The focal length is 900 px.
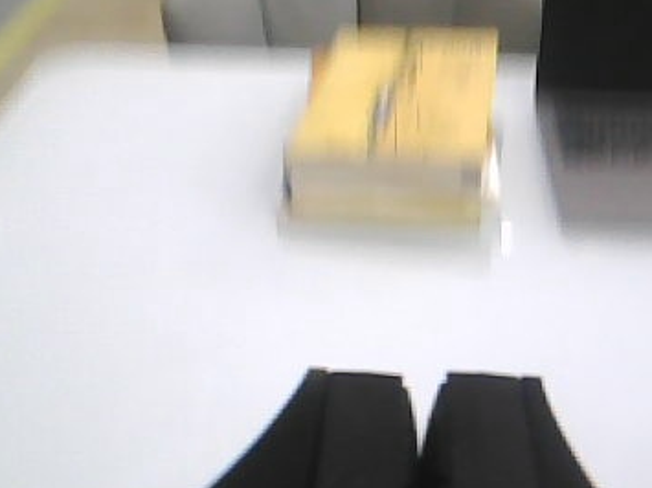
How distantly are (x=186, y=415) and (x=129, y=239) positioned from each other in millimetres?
183

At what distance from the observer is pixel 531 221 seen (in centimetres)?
67.7

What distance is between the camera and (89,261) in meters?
0.658

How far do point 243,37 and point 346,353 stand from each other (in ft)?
2.084

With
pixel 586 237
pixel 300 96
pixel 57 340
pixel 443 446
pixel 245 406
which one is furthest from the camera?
pixel 300 96

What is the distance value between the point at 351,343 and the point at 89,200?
0.261 metres

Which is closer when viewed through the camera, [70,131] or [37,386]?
[37,386]

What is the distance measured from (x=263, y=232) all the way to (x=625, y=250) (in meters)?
0.268

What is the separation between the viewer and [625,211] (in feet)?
2.188

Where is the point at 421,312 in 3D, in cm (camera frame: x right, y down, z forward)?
(6.4, 4.6, 59.8)

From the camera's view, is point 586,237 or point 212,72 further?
point 212,72

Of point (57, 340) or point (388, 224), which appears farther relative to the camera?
point (388, 224)

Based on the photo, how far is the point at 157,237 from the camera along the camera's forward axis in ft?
2.221

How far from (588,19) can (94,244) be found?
1.496 ft

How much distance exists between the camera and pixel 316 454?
97mm

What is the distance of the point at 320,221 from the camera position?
672mm

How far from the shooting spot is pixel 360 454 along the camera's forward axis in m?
0.097

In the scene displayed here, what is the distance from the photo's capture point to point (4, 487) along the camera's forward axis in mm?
505

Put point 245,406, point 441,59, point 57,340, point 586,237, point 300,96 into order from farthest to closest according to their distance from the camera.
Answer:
point 300,96
point 441,59
point 586,237
point 57,340
point 245,406

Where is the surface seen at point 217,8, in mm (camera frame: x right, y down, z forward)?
(-125, -275, 1070)

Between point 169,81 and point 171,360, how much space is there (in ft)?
1.257

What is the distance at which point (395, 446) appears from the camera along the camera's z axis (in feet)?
0.324

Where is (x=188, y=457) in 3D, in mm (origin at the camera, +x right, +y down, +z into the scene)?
(-75, 118, 513)
